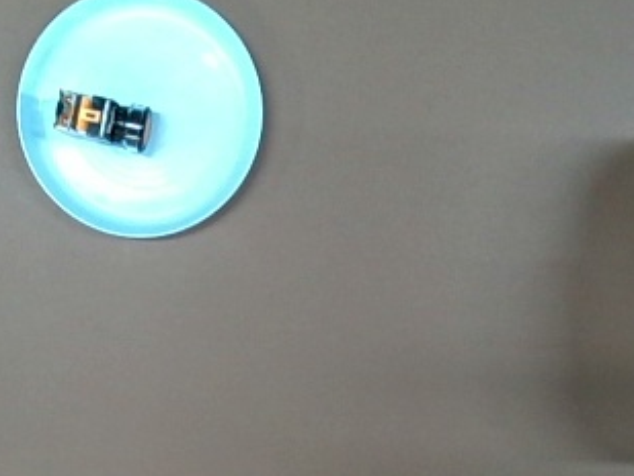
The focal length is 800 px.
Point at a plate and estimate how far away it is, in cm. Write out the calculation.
Position in the image: (202, 167)
Edges: (29, 56), (251, 167)
Size in pixels = √((251 - 29)² + (167 - 56)²) = 248 px
True size ≈ 18.6 cm
Depth = focal length · true size / size in pixels = 800 · 18.6 / 248 = 60.0 cm
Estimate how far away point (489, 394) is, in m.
0.641
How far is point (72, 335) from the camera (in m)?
0.635
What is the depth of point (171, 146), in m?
0.612
